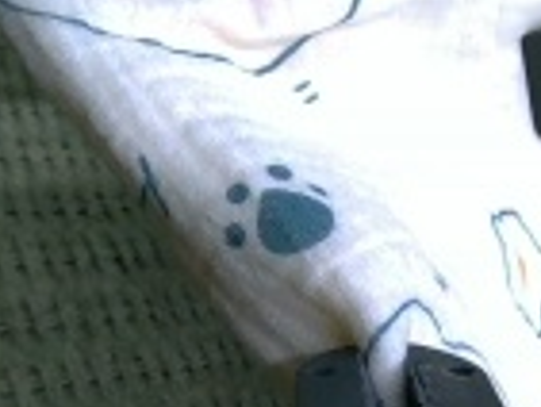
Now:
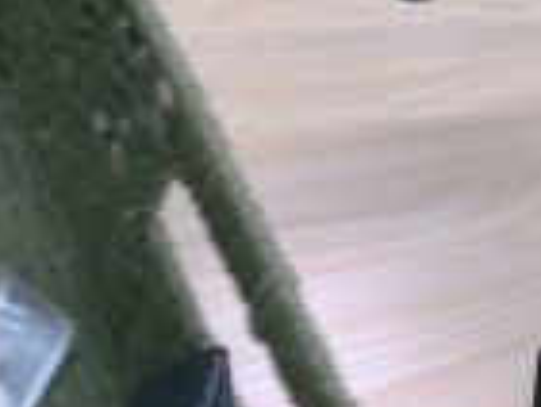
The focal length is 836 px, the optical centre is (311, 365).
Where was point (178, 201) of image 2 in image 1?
hidden
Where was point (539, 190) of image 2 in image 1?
out of view
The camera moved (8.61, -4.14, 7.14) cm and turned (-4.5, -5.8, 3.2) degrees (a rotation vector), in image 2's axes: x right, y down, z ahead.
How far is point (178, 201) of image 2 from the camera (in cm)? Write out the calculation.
In image 1: hidden, so can't triangulate
Estimated depth ≈ 33.4 cm
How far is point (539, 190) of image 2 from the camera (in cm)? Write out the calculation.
In image 1: out of view, so can't triangulate
Estimated depth ≈ 42.9 cm
